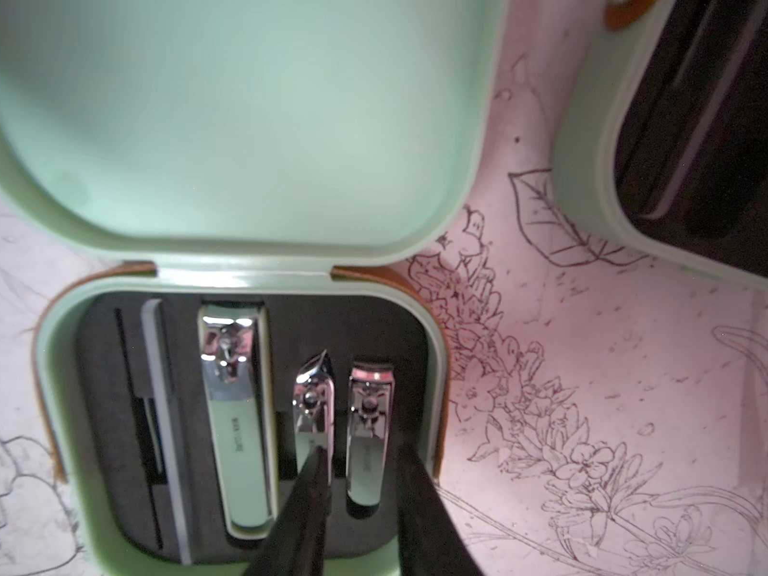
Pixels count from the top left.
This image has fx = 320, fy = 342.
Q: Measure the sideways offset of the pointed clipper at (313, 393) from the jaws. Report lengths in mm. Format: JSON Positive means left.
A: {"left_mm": 15}
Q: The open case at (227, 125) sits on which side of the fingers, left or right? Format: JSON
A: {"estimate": "left"}
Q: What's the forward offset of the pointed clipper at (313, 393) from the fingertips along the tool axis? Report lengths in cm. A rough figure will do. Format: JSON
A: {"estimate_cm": 1}
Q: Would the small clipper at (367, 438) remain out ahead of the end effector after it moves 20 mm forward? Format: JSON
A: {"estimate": false}
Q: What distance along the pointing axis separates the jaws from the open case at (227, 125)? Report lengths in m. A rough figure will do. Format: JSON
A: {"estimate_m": 0.02}
